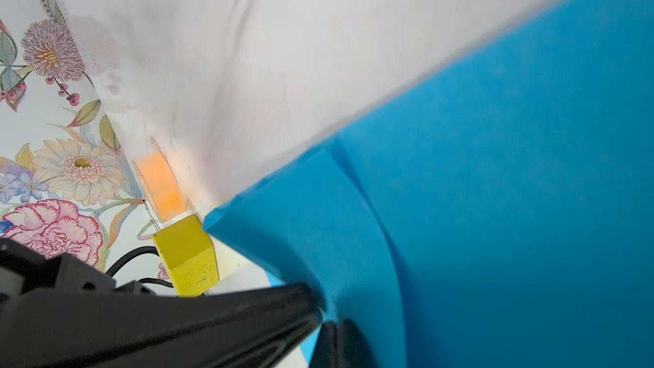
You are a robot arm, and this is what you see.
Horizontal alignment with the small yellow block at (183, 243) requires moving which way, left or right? left
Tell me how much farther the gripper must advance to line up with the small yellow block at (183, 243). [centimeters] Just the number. 10.5
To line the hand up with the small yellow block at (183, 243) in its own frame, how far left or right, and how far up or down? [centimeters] left by 10.1 / down by 5.5
